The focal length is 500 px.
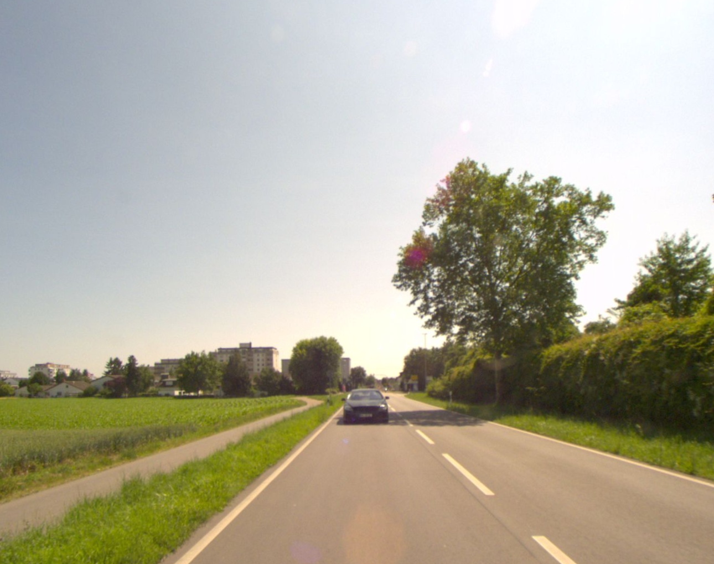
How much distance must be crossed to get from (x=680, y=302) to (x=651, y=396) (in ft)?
42.7

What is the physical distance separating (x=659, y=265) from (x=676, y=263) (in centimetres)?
71

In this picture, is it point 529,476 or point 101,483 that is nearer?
point 529,476

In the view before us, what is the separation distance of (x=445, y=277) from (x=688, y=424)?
2084 cm

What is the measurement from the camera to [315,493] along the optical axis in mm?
7444

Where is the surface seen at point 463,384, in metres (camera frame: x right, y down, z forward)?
(8.48, 8.10, 39.00)

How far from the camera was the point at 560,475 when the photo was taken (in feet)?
27.5

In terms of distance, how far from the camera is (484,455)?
10879 mm

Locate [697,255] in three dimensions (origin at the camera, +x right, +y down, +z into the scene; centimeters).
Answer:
(1597, -112, 2406)

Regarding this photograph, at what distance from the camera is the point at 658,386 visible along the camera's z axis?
12.5 meters

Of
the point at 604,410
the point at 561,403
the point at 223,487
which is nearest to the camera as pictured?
the point at 223,487

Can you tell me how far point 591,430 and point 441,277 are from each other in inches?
860

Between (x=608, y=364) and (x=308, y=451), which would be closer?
(x=308, y=451)

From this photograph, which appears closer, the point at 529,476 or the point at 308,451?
the point at 529,476

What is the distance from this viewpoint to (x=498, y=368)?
1193 inches

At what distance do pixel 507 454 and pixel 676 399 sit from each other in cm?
458

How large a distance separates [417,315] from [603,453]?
65.1 feet

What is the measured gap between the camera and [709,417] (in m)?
10.7

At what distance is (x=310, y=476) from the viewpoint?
8870 mm

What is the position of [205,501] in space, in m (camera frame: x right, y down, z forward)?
(-2.07, 2.97, 6.46)

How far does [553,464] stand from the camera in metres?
9.64

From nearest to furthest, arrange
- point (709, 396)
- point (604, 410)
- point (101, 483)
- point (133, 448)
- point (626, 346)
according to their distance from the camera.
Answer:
point (709, 396), point (101, 483), point (626, 346), point (604, 410), point (133, 448)

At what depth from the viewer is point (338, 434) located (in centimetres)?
1655
